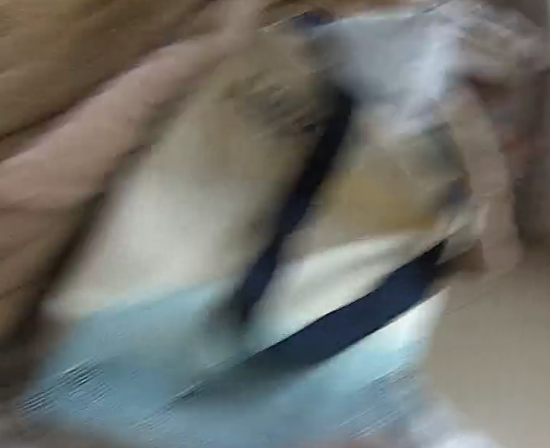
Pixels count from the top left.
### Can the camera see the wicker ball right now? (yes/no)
no

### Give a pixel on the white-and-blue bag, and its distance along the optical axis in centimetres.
(269, 299), 25.7 cm

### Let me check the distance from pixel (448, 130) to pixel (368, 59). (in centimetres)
roughly 10.6 cm

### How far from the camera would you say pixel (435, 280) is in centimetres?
roughly 32.6 cm

